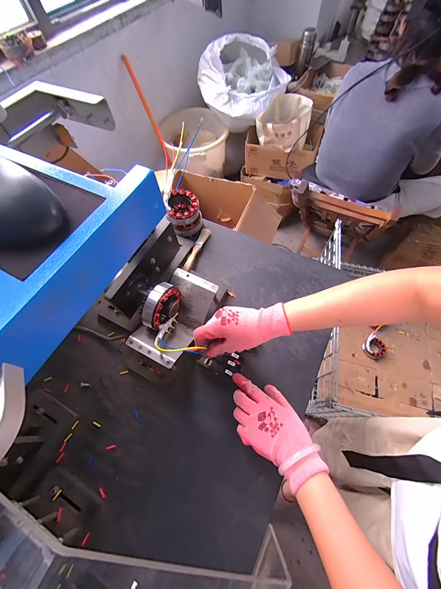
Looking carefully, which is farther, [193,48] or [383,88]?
[193,48]

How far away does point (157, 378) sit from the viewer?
46.7cm

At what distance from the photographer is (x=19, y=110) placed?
15.18 inches

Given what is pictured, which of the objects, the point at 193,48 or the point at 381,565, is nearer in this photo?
the point at 381,565

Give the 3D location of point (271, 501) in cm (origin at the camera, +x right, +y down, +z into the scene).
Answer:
(8.0, 32.1, 39.1)

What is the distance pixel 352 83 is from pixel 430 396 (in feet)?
3.920

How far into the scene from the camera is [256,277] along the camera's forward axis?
0.569 meters

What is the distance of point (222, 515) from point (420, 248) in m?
1.325

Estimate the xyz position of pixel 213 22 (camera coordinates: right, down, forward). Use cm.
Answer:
(-3.5, -130.4, 114.4)

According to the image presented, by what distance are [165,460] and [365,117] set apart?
3.333ft

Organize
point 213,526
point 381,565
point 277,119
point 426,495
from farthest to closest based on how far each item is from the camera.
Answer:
point 277,119 > point 213,526 > point 426,495 > point 381,565

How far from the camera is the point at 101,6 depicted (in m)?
0.961

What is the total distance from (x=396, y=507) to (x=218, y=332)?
36.7 cm

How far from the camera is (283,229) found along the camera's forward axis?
1.524m

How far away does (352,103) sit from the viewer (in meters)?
0.784

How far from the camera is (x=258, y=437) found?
1.237 ft

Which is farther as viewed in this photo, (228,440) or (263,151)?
(263,151)

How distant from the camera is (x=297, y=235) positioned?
1.478 m

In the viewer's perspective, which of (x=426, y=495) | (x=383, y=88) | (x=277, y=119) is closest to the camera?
(x=426, y=495)

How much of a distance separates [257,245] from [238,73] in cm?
110.3

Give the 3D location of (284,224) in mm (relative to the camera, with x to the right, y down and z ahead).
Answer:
(400, -440, 1521)

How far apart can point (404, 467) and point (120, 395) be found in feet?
1.546

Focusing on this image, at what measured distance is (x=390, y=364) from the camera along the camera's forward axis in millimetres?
1067
